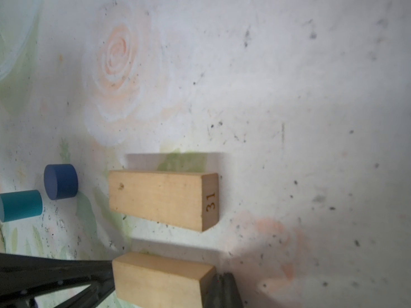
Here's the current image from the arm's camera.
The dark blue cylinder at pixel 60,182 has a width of 2.9 cm.
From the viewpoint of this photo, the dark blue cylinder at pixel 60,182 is 16.2 cm away.
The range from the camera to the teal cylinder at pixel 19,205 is 20.7 cm.
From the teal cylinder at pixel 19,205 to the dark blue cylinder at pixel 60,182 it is 9.9 cm.
